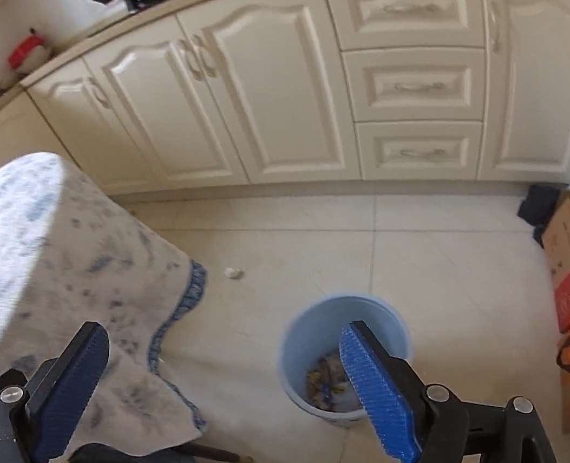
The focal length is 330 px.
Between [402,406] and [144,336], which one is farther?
[144,336]

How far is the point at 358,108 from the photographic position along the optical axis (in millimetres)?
841

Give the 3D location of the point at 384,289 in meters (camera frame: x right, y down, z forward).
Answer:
(0.267, 0.151, 0.851)

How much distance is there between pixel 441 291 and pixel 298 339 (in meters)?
0.44

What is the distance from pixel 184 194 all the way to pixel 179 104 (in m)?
0.42

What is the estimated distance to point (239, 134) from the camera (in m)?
0.98

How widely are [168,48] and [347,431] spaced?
41.32 inches

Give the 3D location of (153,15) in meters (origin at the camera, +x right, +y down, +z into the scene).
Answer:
(-0.316, -0.574, 0.695)

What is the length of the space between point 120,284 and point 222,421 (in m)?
0.56

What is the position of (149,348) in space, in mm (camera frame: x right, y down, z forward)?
(-164, 147, 374)

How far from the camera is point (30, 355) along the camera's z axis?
16.8 centimetres

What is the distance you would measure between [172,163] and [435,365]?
3.411ft

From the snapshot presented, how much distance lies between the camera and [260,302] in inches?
35.63

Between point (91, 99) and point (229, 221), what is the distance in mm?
657

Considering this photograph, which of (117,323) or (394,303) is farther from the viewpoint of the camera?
(394,303)

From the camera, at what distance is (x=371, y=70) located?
745 millimetres

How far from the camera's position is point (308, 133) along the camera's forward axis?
0.94 meters

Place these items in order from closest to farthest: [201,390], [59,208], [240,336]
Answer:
[59,208]
[201,390]
[240,336]

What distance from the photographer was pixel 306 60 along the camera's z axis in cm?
76.1

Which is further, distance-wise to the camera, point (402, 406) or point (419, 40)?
point (419, 40)

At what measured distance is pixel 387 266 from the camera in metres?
0.90

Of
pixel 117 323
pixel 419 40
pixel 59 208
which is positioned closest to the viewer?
pixel 59 208

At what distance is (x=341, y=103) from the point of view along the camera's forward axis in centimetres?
84.0
